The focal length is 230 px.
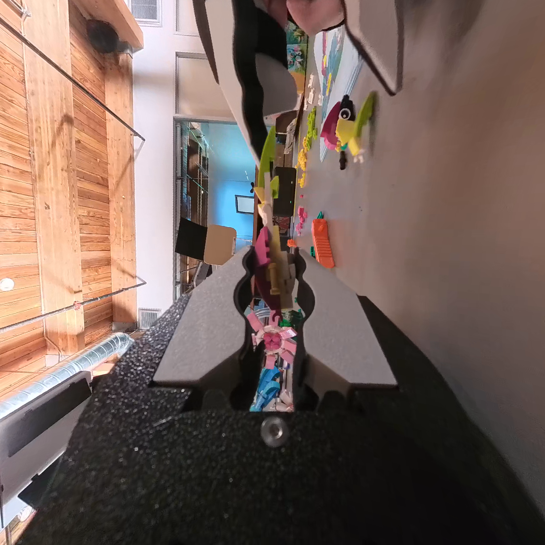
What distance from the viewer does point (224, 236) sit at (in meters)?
1.864

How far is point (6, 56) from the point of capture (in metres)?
2.274

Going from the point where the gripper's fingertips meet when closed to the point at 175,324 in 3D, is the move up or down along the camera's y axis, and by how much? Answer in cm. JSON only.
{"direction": "down", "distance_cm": 3.3}

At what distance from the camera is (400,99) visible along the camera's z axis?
117 mm

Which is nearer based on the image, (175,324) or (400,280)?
(175,324)

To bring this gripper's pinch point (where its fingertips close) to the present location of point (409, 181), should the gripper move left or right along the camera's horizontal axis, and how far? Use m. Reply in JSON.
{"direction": "right", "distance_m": 0.063}

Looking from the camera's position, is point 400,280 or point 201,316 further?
point 400,280

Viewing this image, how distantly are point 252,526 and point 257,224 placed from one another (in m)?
1.842

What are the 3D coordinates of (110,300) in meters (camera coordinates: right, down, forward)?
(-2.807, 0.479, 3.957)

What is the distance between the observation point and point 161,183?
389.0 cm

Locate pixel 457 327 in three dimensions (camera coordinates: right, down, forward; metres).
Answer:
(0.060, 0.018, 0.075)

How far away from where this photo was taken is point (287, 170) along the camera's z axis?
2.001 ft

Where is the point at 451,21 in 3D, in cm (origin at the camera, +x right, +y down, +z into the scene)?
(6.7, -9.3, 8.5)

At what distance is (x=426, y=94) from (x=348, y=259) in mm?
104

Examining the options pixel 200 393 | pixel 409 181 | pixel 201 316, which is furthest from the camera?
pixel 409 181

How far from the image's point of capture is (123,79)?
3596 millimetres

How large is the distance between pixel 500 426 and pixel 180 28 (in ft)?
18.066

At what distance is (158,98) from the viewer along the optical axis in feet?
12.224

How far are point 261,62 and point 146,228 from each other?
14.602ft

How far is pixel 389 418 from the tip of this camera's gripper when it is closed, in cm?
11.3

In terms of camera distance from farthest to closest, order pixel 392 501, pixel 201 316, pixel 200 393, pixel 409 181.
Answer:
pixel 409 181 → pixel 201 316 → pixel 200 393 → pixel 392 501

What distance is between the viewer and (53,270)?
2.720m

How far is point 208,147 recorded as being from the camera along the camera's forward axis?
393.5cm

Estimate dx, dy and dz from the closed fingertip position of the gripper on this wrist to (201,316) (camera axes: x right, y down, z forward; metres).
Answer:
(-0.026, 0.031, -0.068)

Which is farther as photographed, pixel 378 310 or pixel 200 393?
pixel 378 310

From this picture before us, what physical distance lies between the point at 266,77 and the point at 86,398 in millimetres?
1025

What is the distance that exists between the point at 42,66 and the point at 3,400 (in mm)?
3290
